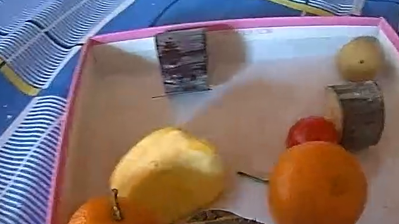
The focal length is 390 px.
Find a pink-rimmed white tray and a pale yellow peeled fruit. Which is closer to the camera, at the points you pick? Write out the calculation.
Pink-rimmed white tray: pixel (273, 93), depth ≈ 22.3 cm
Pale yellow peeled fruit: pixel (172, 175), depth ≈ 16.2 cm
Comparison: 16.2 < 22.3
Closer: pale yellow peeled fruit
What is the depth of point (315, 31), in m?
0.229
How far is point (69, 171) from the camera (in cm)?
16.6
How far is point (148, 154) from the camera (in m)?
0.162
